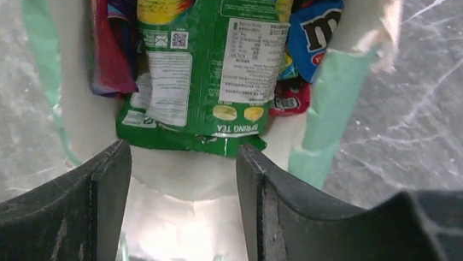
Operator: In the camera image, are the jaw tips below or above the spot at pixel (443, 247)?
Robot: Above.
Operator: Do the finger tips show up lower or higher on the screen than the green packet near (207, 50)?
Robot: Lower.
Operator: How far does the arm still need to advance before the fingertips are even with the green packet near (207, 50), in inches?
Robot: 3.9 in.
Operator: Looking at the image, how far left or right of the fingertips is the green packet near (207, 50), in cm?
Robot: Right 1.1 cm.
